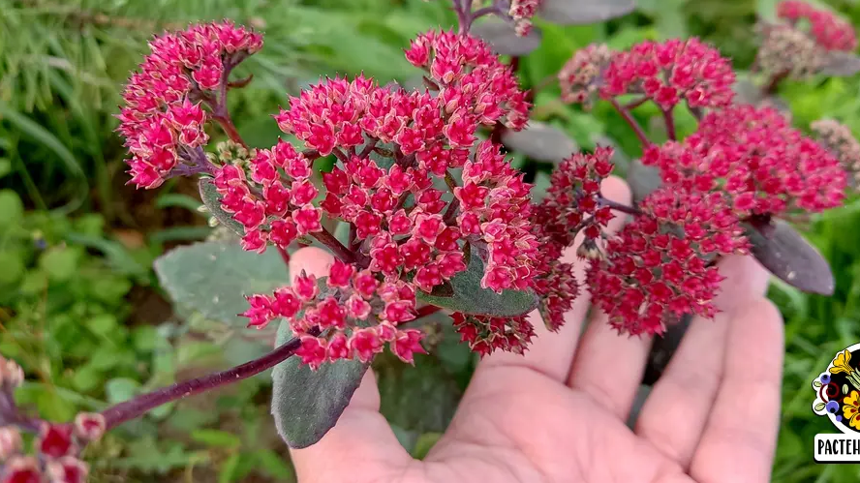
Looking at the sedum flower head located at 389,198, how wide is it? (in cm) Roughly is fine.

9 centimeters

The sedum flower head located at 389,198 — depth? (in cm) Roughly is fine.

19 centimeters

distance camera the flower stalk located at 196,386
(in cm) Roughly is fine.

18 centimeters

